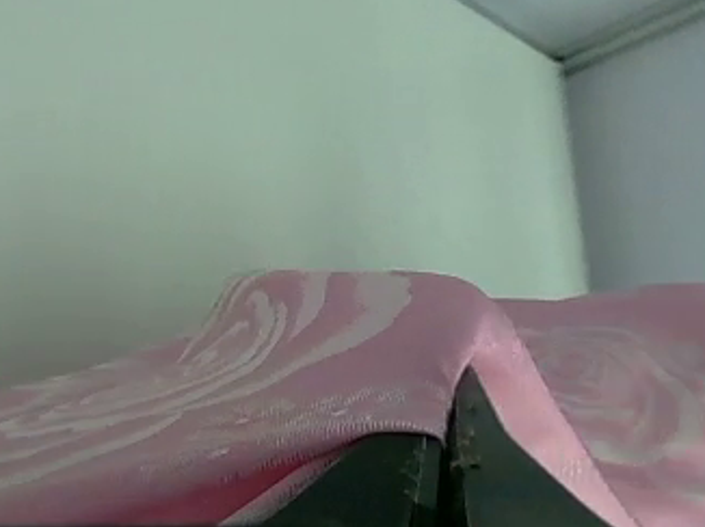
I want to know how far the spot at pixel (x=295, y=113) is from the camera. 70.4 cm
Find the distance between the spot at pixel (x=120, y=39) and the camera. 59.7 cm
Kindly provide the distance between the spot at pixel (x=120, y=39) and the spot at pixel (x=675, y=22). 69.7 cm
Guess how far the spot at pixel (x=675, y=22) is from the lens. 99.9 cm
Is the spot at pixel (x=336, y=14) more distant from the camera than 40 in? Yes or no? No
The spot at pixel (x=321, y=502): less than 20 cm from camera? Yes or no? Yes
